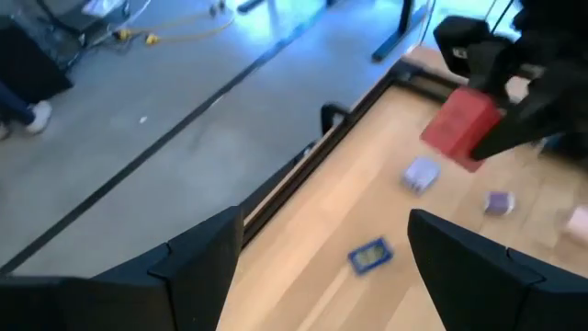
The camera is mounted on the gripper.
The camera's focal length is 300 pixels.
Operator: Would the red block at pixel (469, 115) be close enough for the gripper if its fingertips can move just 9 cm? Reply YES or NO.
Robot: NO
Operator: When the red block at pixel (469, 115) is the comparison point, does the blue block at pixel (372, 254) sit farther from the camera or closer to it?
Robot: farther
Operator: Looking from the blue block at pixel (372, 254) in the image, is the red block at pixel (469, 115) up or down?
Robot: up
